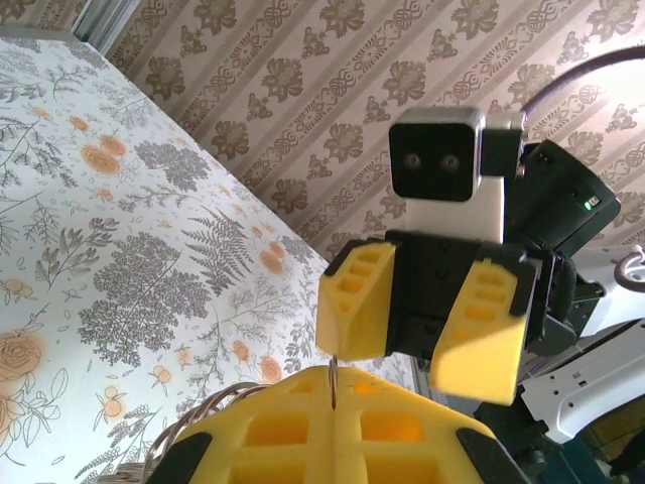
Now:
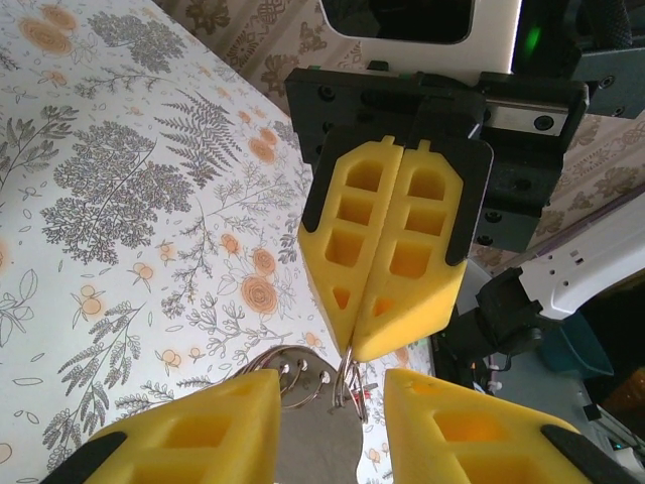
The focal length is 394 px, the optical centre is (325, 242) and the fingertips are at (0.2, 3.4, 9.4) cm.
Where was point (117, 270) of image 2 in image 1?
[139, 373]
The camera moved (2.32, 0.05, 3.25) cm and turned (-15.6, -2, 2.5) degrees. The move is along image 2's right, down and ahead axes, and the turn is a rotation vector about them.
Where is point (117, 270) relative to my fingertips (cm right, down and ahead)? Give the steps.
Same point in image 1: (139, 373)
Lens distortion: small
Corrected for the turn = (139, 373) rotated by (15.6, 2, -2.5) degrees = (168, 267)
Disparity in x = 168 - 117 = 51 px
Pixels from centre = 168 - 325 = -157 px
Depth = (focal length · move right - pixels from centre · move ahead) / disparity = (394 · 2.32 - (-157) · 3.25) / 51 = (914.08 - (-510.25)) / 51 = 1424.33 / 51 = 27.9 cm
Right of the camera ≈ -15.0 cm
Down from the camera ≈ 2.0 cm
From the fingertips = (right, down, depth) - fingertips = (-15.0, 2.0, 27.9) - (0.2, 3.4, 9.4) = (-15.2, -1.4, 18.5) cm
If I closed now, would that point be between the fingertips? no
